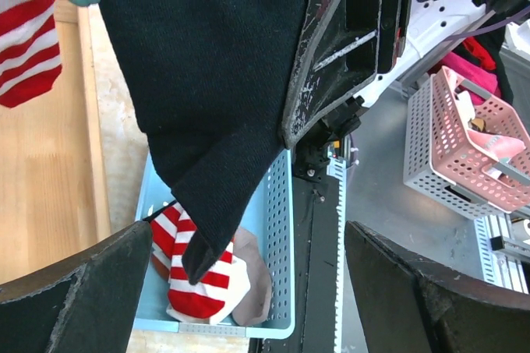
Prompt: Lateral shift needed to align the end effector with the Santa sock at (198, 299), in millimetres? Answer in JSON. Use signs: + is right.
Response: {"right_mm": -57}

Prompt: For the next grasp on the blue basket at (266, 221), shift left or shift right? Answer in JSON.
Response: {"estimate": "right"}

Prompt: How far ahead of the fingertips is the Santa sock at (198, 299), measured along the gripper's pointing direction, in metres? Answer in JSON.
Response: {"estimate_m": 0.075}

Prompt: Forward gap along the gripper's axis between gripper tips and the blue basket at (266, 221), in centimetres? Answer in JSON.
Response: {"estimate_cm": 22.7}

